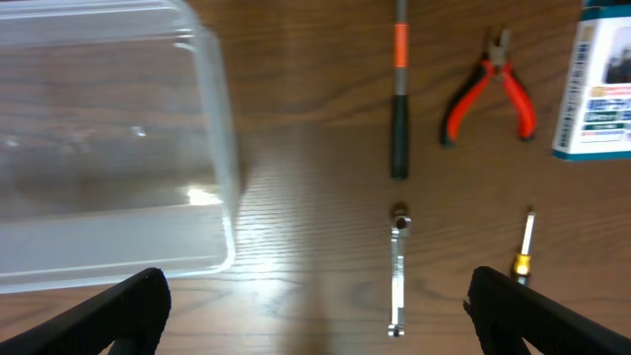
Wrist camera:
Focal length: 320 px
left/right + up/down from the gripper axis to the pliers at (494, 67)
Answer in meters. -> 0.161 m to the right, 0.042 m up.
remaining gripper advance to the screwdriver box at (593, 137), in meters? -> 0.210 m.
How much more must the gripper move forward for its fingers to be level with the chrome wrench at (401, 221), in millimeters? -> 208 mm.
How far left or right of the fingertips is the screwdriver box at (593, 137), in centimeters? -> 25.7 cm to the right.
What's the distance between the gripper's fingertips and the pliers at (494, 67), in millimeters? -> 282 mm.
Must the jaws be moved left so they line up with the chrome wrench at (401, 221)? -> No.
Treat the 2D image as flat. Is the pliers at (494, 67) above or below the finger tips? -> Above.
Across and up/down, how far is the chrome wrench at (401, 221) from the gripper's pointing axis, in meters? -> 0.090 m to the right, 0.107 m down.
